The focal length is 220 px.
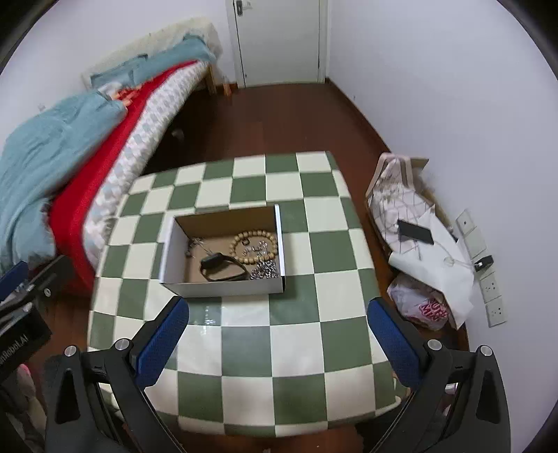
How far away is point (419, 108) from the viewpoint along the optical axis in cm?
70.6

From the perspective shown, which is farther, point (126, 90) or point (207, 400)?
point (126, 90)

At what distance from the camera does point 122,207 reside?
0.45 metres

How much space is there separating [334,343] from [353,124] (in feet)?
5.06

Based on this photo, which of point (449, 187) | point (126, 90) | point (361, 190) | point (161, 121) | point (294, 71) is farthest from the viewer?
point (294, 71)

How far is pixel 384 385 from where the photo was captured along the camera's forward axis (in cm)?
23.9

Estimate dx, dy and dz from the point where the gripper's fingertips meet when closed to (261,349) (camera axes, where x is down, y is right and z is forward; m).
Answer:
(0.130, -0.024, 0.156)

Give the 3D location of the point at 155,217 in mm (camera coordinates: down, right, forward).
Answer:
(-44, -272, 425)

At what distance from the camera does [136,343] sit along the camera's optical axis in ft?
0.22

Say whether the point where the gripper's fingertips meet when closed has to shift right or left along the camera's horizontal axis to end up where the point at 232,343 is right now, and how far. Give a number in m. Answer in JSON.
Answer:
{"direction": "left", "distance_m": 0.070}

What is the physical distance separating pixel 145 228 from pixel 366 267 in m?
0.45

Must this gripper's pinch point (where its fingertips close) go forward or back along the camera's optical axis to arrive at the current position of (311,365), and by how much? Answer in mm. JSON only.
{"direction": "forward", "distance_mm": 139}

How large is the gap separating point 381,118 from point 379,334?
139.8 cm

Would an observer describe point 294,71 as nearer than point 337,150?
No

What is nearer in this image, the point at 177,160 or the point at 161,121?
the point at 161,121

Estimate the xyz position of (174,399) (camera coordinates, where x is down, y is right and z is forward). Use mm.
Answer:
(257, -163, 237)

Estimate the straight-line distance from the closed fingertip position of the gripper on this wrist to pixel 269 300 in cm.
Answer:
20.6

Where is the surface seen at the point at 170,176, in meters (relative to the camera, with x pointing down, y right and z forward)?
(-0.155, -0.279, 0.493)

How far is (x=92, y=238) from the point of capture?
39.9 cm

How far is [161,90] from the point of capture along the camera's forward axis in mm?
869

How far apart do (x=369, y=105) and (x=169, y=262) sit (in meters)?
1.52

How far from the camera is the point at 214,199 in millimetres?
439

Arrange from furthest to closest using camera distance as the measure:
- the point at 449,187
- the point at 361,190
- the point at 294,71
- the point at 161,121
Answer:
the point at 294,71
the point at 361,190
the point at 161,121
the point at 449,187

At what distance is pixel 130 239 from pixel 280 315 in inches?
14.08

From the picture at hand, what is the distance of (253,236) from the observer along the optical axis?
38.4 cm

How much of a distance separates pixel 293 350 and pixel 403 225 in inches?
23.16

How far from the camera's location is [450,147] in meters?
0.59
